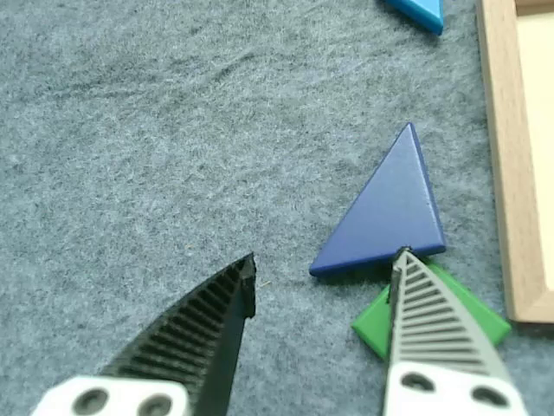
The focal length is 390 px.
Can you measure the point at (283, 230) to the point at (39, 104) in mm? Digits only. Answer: 140
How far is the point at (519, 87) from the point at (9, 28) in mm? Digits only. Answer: 240
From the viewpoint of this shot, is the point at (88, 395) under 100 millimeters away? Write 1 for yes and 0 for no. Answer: 1
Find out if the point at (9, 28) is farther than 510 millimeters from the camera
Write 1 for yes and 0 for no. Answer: 0
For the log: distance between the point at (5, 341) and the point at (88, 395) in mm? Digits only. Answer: 134
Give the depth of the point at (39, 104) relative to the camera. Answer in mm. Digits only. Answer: 193
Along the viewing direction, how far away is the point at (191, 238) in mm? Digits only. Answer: 162
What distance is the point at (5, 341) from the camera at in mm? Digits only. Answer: 174
